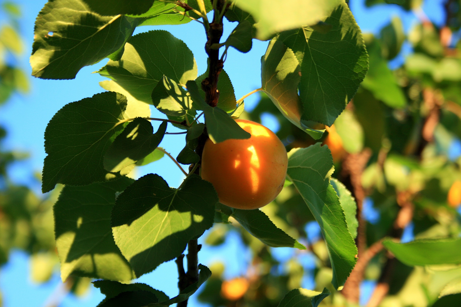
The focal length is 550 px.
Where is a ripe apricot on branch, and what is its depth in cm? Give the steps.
Pixel: (246, 167)
Edge pixels: (213, 185), (284, 147)
Size in pixels = sqrt((284 - 213)^2 + (185 - 147)^2) = 81 px
Physical size ≈ 4.0 cm
Depth = focal length * physical size / size in pixels = 550 * 4.0 / 81 = 27.2 cm
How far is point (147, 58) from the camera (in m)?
0.289
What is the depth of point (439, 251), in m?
0.328
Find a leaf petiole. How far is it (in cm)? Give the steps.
Pixel: (173, 160)
Edge pixels: (160, 147), (187, 175)
Size in pixels = sqrt((187 - 160)^2 + (175 - 147)^2) = 39 px
Physical size ≈ 2.4 cm
Depth = focal length * physical size / size in pixels = 550 * 2.4 / 39 = 33.8 cm
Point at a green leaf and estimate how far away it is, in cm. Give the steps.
Pixel: (324, 205)
Edge pixels: (303, 148), (347, 275)
Size in pixels = sqrt((347 - 303)^2 + (275 - 148)^2) = 134 px
Physical size ≈ 7.2 cm
Depth = focal length * physical size / size in pixels = 550 * 7.2 / 134 = 29.6 cm
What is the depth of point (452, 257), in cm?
32.8
